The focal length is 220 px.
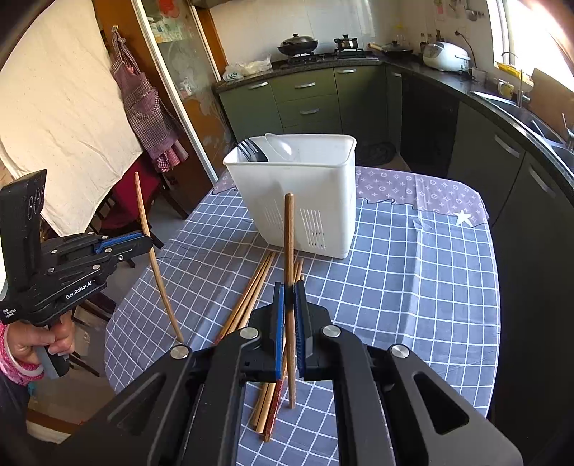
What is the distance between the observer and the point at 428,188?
0.35 metres

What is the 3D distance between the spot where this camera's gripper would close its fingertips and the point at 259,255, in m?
0.22

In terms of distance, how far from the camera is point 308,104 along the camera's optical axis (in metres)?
1.46

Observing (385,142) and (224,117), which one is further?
(385,142)

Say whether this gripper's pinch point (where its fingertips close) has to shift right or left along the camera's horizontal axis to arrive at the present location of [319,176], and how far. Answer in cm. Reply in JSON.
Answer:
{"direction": "right", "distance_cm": 3.1}

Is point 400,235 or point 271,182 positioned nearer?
point 271,182

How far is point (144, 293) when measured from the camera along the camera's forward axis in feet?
1.14

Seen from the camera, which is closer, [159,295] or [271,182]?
[271,182]

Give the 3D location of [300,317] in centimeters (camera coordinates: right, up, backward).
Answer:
(0.7, -3.4, -9.0)

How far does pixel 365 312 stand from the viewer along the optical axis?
9.70 inches

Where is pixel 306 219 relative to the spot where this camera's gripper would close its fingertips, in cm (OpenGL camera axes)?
(2.5, 5.7, -13.0)

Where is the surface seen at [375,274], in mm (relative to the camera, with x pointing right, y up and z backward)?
(121, -51, -276)

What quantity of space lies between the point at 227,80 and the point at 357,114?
3.570 feet

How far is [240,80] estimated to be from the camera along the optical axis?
1327 mm

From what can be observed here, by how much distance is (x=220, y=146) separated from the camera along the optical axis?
145.8cm

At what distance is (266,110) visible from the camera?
150.4cm

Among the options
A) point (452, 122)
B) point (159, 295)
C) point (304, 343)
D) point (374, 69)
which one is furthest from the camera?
point (374, 69)

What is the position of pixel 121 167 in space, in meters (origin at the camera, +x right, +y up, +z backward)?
(-0.856, 0.361, -0.885)

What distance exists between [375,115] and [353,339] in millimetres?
1870

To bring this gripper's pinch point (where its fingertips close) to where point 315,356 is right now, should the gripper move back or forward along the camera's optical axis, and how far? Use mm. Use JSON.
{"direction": "back", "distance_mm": 56}

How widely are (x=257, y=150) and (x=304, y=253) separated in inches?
6.35

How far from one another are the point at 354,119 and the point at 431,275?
5.441 ft

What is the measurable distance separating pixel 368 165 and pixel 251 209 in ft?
5.04

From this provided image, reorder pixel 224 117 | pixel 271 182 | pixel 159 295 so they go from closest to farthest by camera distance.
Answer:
pixel 271 182 → pixel 159 295 → pixel 224 117

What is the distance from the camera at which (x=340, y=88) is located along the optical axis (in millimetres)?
1328

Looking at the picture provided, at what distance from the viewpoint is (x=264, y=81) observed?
1312 millimetres

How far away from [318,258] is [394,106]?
1562 millimetres
